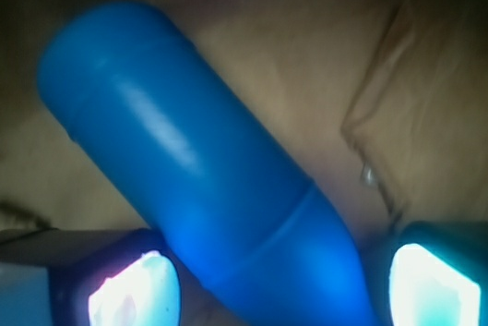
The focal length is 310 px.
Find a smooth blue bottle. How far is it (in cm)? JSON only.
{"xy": [215, 195], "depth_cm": 6.5}
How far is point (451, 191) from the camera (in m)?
0.09
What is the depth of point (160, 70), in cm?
6.8
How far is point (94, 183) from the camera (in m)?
0.08
